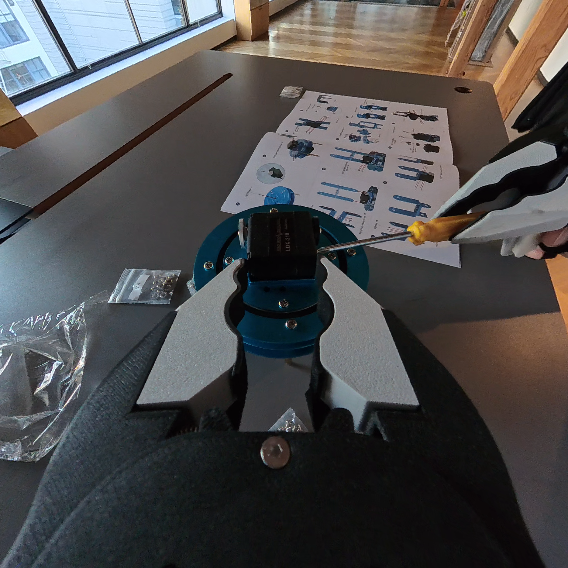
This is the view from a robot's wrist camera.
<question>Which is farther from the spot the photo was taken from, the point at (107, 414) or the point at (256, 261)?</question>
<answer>point at (256, 261)</answer>
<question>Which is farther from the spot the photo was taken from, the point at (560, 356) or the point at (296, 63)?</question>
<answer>point at (296, 63)</answer>
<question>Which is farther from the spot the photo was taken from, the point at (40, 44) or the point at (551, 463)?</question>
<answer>point at (40, 44)</answer>
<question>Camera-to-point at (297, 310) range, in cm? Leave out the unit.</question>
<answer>14.8</answer>
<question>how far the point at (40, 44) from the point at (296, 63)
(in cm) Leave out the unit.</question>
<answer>378.8</answer>
